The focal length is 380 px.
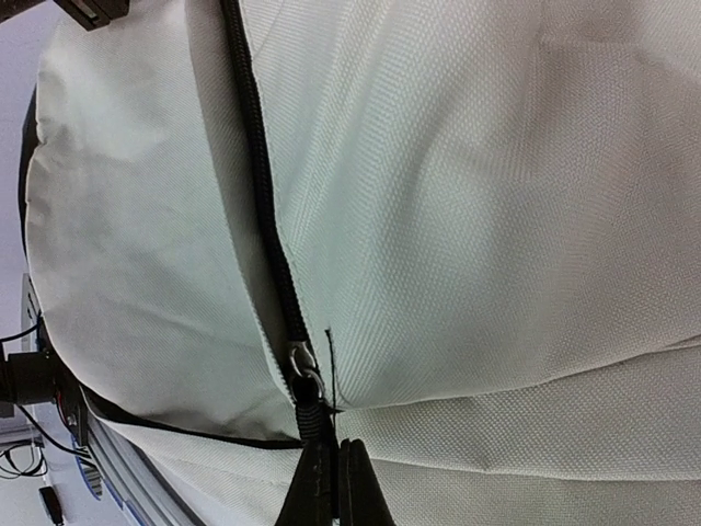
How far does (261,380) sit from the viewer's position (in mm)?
143

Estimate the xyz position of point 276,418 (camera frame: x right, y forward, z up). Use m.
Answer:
(-0.026, 0.139, -0.061)

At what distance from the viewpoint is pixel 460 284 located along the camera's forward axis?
93 mm

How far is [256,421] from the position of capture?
142mm

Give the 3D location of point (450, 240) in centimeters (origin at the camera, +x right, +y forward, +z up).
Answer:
(2.7, 9.1, 0.6)

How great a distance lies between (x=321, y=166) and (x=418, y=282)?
0.043 m

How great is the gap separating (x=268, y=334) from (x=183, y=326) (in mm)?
59

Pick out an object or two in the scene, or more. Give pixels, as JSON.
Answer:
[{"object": "zipper", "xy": [261, 186]}]

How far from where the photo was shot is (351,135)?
9.6 cm

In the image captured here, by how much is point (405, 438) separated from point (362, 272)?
55mm

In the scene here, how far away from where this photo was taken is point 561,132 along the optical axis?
0.081 meters

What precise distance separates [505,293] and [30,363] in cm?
47.5

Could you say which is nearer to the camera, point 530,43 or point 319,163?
point 530,43

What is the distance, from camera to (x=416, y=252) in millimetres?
94

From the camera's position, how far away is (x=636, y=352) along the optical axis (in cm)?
7.6

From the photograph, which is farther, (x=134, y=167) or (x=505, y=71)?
(x=134, y=167)

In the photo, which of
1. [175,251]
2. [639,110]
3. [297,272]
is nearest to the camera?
[639,110]

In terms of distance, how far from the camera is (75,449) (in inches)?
13.97
